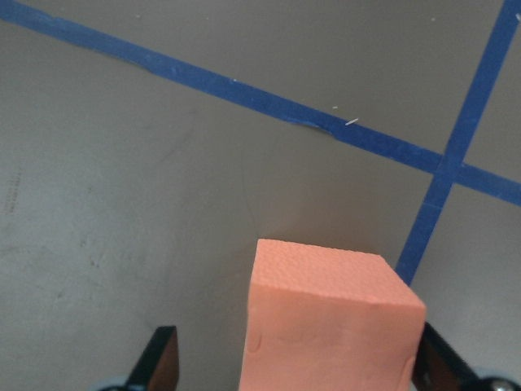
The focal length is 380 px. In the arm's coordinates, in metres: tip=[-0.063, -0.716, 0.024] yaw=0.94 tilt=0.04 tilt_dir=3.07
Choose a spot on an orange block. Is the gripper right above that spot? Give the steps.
Orange block: pixel (335, 322)
Going straight down, the gripper lands at: (290, 333)
Error right in the picture ≈ 0.013 m
Error up in the picture ≈ 0.019 m
Picture right, in the arm's axes = (cos(yaw), sin(yaw)) = (cos(0.94), sin(0.94)) = (0.590, 0.808)
Picture up, in the arm's axes = (-sin(yaw), cos(yaw)) = (-0.808, 0.590)
Move = error right · picture right + error up · picture up = 0.013 · (0.590, 0.808) + 0.019 · (-0.808, 0.590) = (-0.008, 0.022) m
Target = tip + move = (-0.063, -0.716) + (-0.008, 0.022) = (-0.071, -0.694) m
Length of the move = √((-0.008)² + 0.022²) = 0.023 m
Lined up (within 0.02 m)? 0.023 ≥ 0.02, so no
